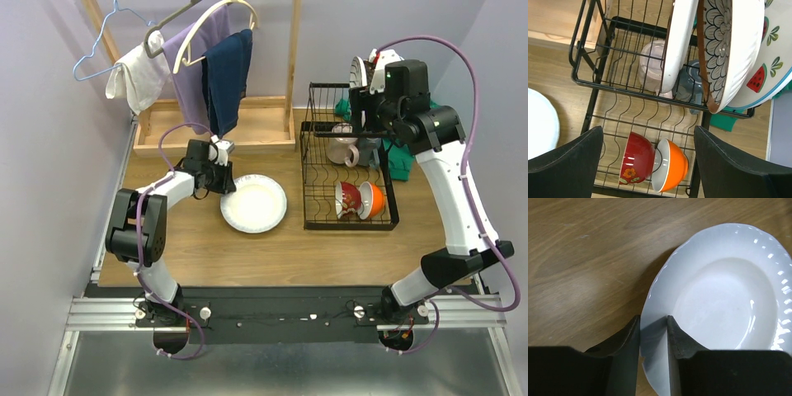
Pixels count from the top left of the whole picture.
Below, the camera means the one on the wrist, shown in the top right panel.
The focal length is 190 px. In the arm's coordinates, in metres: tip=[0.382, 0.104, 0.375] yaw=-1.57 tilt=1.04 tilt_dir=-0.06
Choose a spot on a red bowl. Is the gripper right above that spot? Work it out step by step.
Red bowl: pixel (637, 158)
Spot straight below the gripper: (639, 135)
Gap right in the image ≈ -0.006 m
Gap up in the image ≈ -0.047 m
Image right, in the arm's axes = (cos(yaw), sin(yaw)) = (cos(-1.57), sin(-1.57)) = (0.001, -1.000)
Image up, in the arm's axes = (-sin(yaw), cos(yaw)) = (1.000, 0.001)
Move = gap right × image right + gap up × image up = -0.006 × (0.001, -1.000) + (-0.047) × (1.000, 0.001) = (-0.047, 0.006) m
Target = tip + move = (0.382, 0.104) + (-0.047, 0.006) = (0.335, 0.110) m
Distance to move = √((-0.047)² + 0.006²) = 0.047 m
Lined up (within 0.02 m)? 0.047 ≥ 0.02, so no
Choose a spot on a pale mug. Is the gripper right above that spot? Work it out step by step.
Pale mug: pixel (650, 64)
Spot straight below the gripper: (639, 135)
Gap right in the image ≈ 0.019 m
Gap up in the image ≈ 0.136 m
Image right, in the arm's axes = (cos(yaw), sin(yaw)) = (cos(-1.57), sin(-1.57)) = (0.001, -1.000)
Image up, in the arm's axes = (-sin(yaw), cos(yaw)) = (1.000, 0.001)
Move = gap right × image right + gap up × image up = 0.019 × (0.001, -1.000) + 0.136 × (1.000, 0.001) = (0.136, -0.019) m
Target = tip + move = (0.382, 0.104) + (0.136, -0.019) = (0.518, 0.085) m
Distance to move = √(0.136² + (-0.019)²) = 0.137 m
Lined up (within 0.02 m)? 0.137 ≥ 0.02, so no
